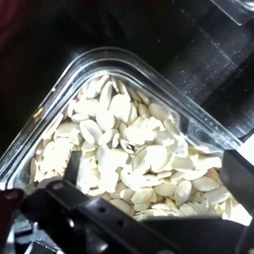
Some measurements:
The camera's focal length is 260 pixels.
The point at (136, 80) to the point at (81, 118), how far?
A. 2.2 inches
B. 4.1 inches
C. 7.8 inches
A. 2.2 inches
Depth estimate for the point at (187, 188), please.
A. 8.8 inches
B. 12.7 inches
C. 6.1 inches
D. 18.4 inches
A. 8.8 inches
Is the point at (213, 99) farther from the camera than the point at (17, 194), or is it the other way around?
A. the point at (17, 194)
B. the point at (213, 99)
B. the point at (213, 99)
